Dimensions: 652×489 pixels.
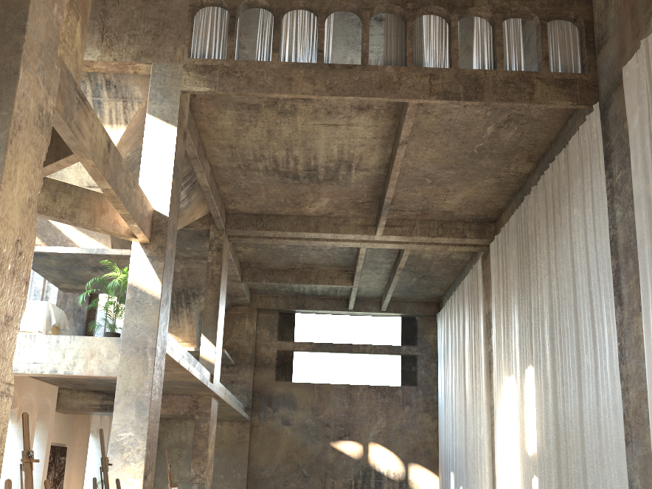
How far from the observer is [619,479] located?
10249mm

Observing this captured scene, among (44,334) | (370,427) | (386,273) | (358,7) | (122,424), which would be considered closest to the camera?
(122,424)

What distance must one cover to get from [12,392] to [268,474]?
23.0 metres

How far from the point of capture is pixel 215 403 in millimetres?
18487

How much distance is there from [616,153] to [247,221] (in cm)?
1093

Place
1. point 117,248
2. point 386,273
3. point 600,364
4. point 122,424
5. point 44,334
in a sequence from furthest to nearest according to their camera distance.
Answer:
point 386,273 → point 117,248 → point 44,334 → point 600,364 → point 122,424

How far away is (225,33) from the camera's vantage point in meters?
13.6

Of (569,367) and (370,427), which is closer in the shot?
(569,367)

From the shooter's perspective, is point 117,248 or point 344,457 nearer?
point 117,248

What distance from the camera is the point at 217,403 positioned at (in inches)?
744

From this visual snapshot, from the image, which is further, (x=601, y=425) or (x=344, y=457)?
(x=344, y=457)

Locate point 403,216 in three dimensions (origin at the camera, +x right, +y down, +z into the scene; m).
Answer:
(2.32, -0.82, 19.58)

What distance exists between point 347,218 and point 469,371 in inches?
259

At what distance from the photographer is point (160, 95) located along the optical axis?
12.7 metres

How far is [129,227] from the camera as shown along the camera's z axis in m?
11.0

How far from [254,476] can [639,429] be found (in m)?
19.0

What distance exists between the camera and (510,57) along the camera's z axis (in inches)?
531

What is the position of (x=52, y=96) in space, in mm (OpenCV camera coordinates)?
(-2210, -1187, 5407)

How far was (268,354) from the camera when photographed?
27810mm

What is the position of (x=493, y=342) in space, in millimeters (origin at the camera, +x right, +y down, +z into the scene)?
(4832, 2822, 18484)

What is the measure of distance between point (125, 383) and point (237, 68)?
632 centimetres

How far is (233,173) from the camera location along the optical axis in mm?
17297

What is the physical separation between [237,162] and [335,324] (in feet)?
138
